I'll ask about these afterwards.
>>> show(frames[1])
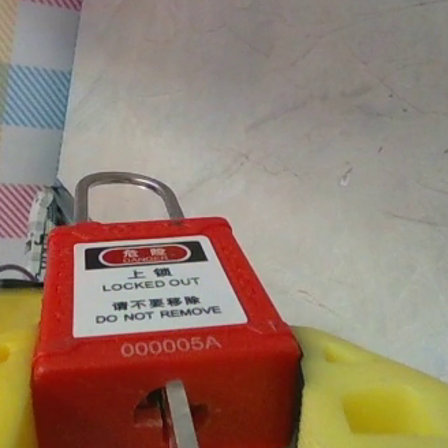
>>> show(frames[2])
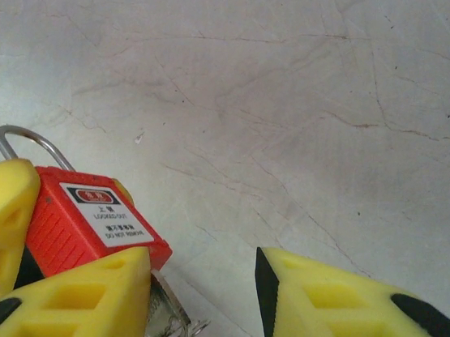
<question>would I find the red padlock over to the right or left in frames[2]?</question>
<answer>left</answer>
